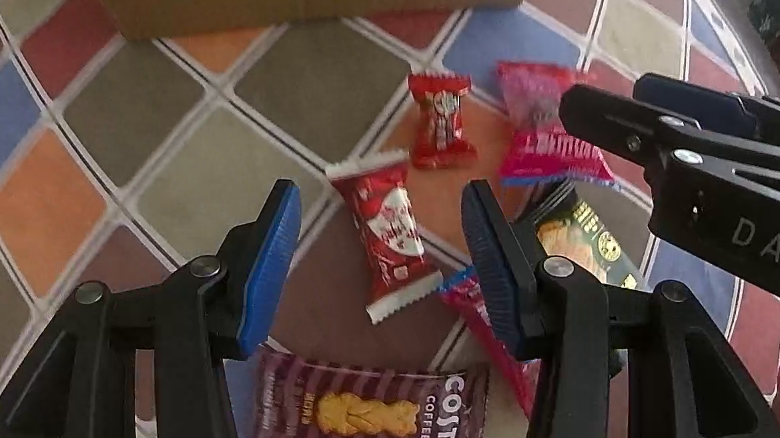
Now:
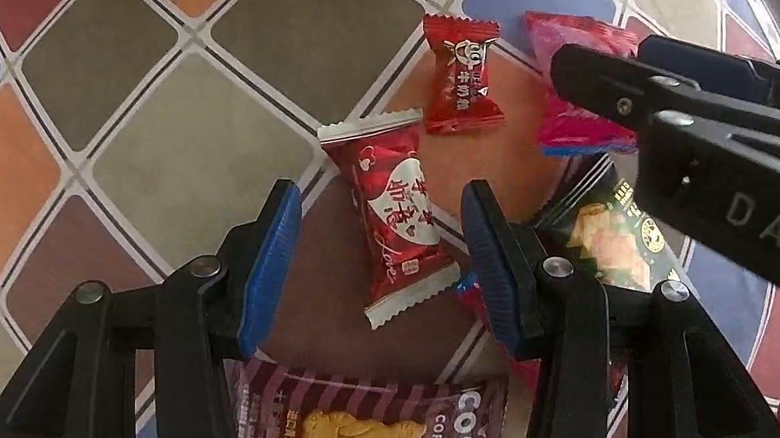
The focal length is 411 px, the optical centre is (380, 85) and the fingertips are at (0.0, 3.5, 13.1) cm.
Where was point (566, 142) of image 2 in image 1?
[525, 173]
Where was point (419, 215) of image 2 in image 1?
[407, 232]
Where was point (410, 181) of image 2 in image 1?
[399, 206]
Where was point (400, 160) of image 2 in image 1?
[391, 190]
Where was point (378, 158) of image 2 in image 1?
[373, 189]
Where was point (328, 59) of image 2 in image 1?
[332, 109]
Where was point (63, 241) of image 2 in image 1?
[109, 264]
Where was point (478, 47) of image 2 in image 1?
[453, 96]
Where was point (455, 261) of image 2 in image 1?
[438, 269]
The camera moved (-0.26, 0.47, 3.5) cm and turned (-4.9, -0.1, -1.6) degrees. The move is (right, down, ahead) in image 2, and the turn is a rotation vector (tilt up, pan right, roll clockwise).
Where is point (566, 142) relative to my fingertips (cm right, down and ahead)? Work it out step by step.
Same point in image 1: (525, 173)
Lens distortion: too large to triangulate
Estimated depth ≈ 12.4 cm
Right of the camera ≈ 6.1 cm
Down from the camera ≈ 1.9 cm
Offset = (right, down, depth) − fingertips = (6.1, 1.9, 12.4) − (0.0, 3.5, 13.1) = (6.1, -1.6, -0.7) cm
Would closing now pinch that exact spot? no
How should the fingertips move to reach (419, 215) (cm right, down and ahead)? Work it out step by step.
Same point in image 1: (407, 232)
Lens distortion: too large to triangulate
Estimated depth ≈ 11.5 cm
Right of the camera ≈ 1.1 cm
Down from the camera ≈ 3.8 cm
Offset = (right, down, depth) − fingertips = (1.1, 3.8, 11.5) − (0.0, 3.5, 13.1) = (1.1, 0.3, -1.6) cm
Would closing now pinch that exact spot? yes
